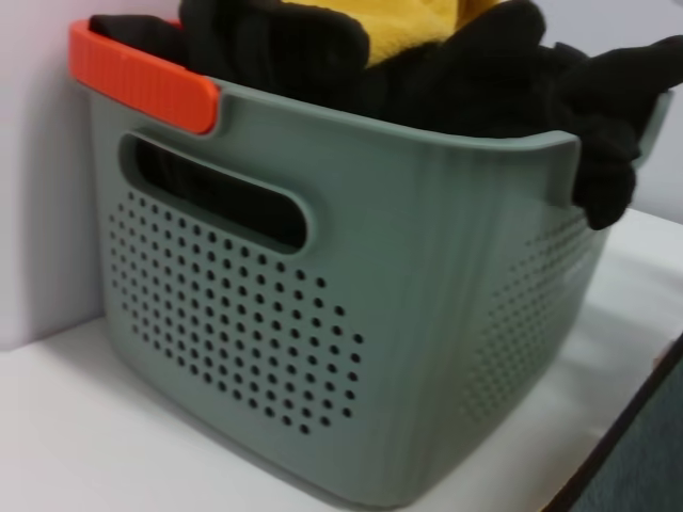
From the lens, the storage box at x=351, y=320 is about 266 mm away.
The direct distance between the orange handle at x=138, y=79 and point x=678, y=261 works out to 622 mm.
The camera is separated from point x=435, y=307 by 256 mm.
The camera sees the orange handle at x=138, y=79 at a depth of 276 mm.
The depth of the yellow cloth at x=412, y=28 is 297 mm.
